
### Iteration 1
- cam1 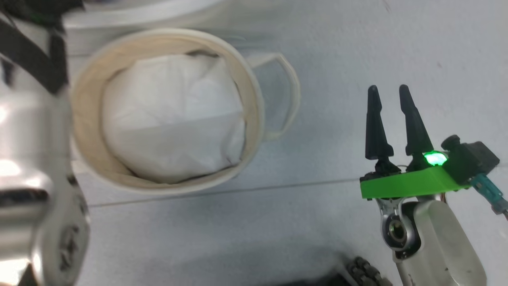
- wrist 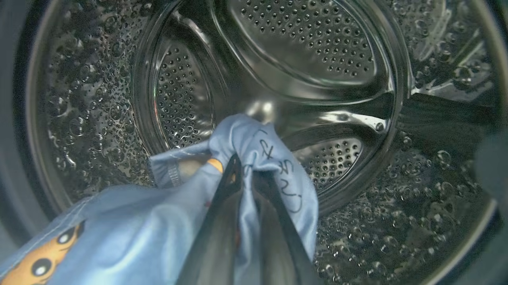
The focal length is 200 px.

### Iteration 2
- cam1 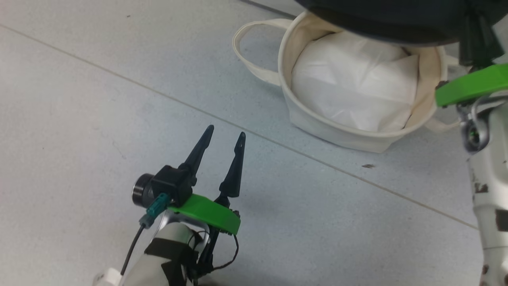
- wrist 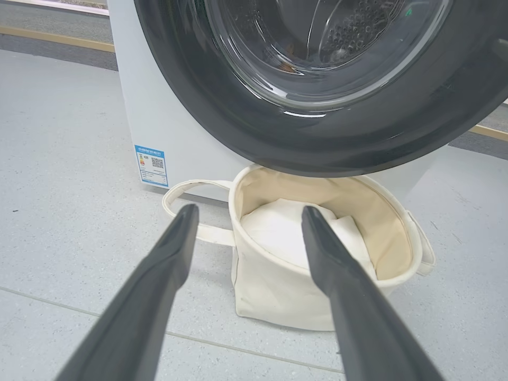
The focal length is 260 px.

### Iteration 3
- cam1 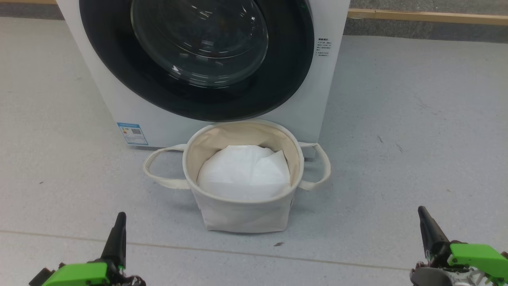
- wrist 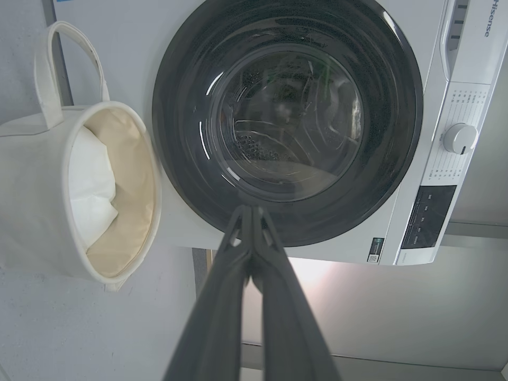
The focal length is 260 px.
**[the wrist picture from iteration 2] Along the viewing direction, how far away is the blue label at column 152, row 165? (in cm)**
Around 61 cm.

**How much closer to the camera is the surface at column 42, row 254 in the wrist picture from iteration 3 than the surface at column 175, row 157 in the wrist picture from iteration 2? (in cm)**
20 cm.

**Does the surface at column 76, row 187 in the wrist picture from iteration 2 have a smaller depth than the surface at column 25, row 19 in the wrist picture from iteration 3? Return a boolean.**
False

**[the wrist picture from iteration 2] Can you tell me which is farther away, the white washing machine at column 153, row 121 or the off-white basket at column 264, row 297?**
The white washing machine.

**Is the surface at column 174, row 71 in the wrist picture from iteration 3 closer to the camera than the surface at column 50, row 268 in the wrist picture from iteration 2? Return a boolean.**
True

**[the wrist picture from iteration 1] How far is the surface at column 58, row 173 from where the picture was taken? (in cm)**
Around 20 cm.

